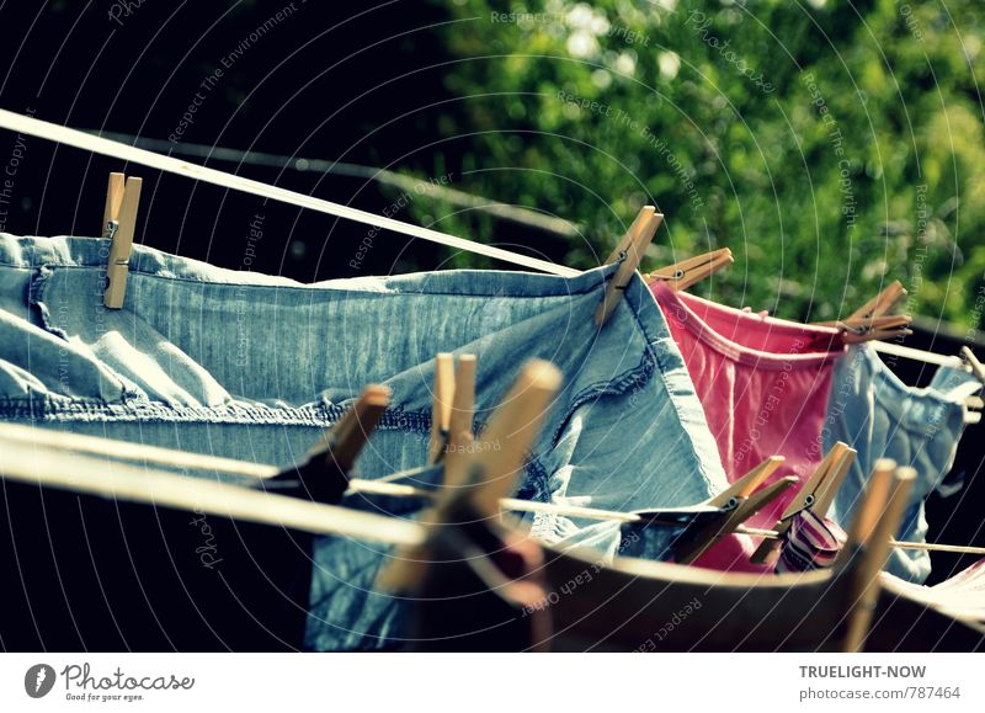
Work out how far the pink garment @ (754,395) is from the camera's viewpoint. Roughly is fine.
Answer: It's roughly 1.4 m from the lens.
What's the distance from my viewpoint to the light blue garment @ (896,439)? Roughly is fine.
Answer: Roughly 1.4 m.
